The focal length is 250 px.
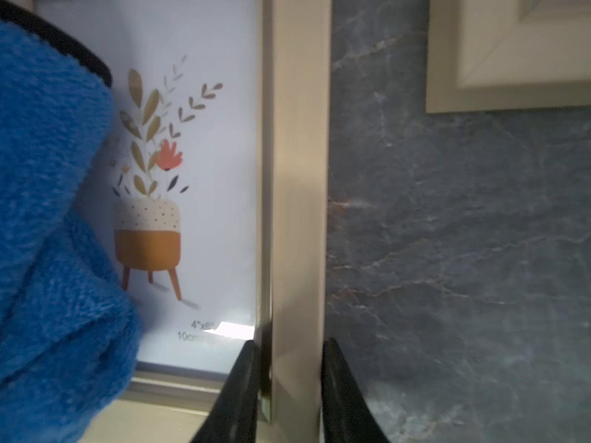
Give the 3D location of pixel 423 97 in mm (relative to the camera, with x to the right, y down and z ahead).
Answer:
(45, -41, 89)

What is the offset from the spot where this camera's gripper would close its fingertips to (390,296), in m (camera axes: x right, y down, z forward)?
(0.036, -0.023, 0.002)

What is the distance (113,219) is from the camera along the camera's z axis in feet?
0.347

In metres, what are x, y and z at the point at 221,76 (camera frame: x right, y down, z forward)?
(-0.028, -0.052, 0.093)

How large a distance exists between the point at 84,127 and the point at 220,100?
0.047 meters

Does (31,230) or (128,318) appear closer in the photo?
(31,230)

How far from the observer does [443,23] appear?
8.3cm

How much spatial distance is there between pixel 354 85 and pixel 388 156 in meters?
0.027

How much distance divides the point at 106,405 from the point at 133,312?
0.032 meters

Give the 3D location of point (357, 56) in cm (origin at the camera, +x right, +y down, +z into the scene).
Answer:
(2.2, -5.5, 9.0)

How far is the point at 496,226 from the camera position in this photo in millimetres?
90

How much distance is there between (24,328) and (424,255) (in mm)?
137

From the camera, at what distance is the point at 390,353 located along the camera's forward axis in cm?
10.0

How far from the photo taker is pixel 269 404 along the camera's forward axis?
8.7cm

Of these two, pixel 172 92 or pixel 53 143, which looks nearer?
pixel 53 143

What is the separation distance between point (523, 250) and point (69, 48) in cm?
16.5

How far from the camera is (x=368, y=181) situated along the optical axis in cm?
9.4

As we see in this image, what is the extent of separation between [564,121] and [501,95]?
22 millimetres

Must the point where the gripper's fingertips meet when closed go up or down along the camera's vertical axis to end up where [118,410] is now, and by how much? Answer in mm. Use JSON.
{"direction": "down", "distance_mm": 30}

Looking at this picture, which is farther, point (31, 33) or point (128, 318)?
point (128, 318)

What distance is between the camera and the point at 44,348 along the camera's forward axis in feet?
0.260

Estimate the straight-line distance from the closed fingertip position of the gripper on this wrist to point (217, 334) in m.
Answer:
0.035

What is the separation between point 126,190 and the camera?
0.103 metres

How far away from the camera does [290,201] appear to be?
0.080 metres

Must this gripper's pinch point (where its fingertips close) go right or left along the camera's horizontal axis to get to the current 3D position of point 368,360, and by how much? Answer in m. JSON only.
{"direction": "right", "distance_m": 0.028}
